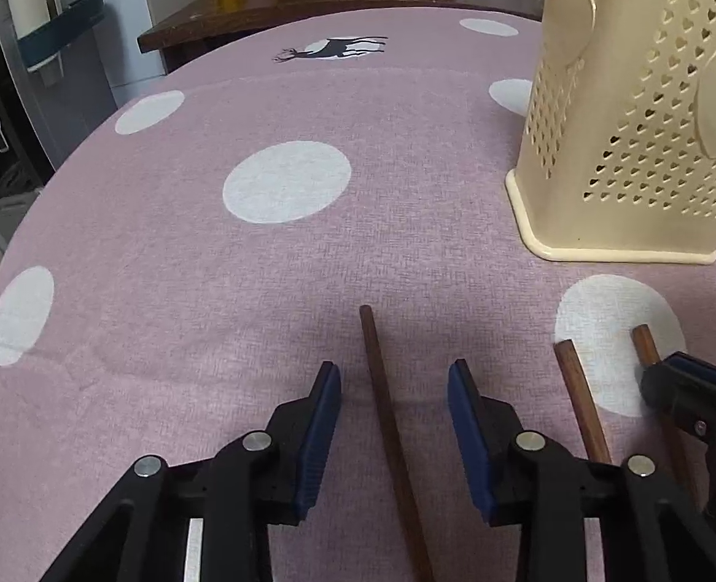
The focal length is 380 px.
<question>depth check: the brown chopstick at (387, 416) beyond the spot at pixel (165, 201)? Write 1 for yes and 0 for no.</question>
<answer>0</answer>
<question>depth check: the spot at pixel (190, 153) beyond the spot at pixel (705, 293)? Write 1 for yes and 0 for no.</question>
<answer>1</answer>
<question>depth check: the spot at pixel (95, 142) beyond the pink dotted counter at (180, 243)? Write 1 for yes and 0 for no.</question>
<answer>1</answer>
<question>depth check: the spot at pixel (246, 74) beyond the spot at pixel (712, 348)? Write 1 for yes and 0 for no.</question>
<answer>1</answer>
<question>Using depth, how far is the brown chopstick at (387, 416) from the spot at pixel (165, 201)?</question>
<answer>Roughly 17 cm</answer>
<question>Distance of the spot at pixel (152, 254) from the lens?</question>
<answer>Roughly 17 cm</answer>
